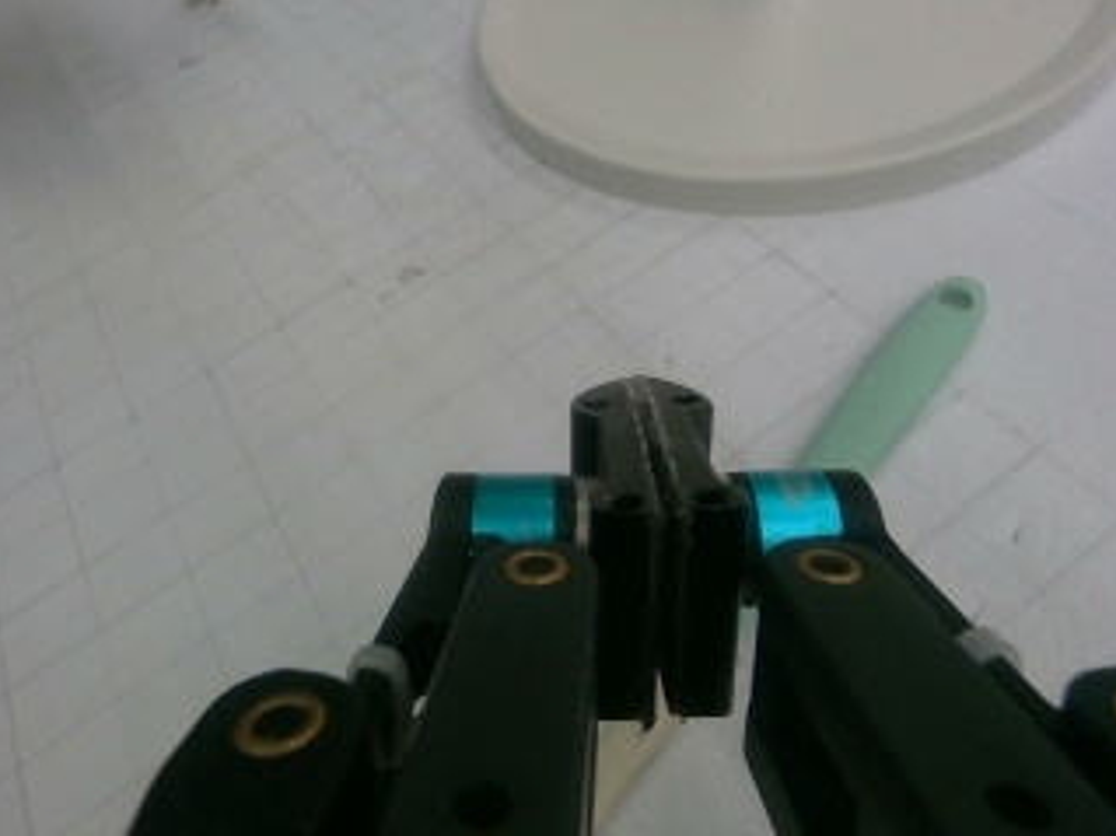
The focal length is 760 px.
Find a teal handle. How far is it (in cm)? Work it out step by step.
Location: (904, 372)
Edge pixels: (868, 359), (924, 400)
Span in the image = √((924 - 868)² + (400 - 359)²) = 69 px
Physical span ≈ 1.5 cm
Depth = focal length · physical span / span in the image = 760 · 1.5 / 69 = 16.5 cm
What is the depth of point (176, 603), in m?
0.18
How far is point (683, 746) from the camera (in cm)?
13.9
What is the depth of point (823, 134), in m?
0.20
